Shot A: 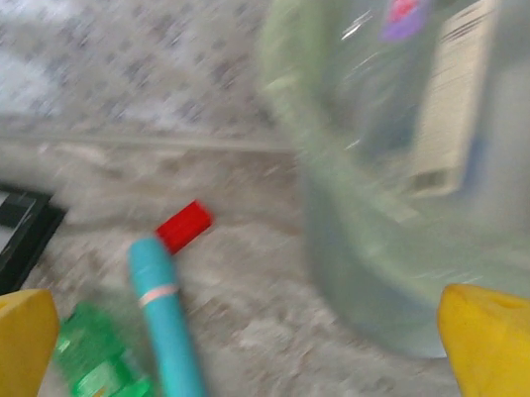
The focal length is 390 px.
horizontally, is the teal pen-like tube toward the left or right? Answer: left
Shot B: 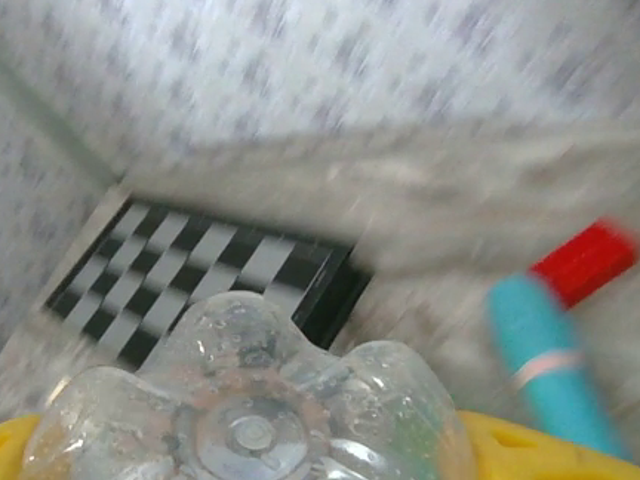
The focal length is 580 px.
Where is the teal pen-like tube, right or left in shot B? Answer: right
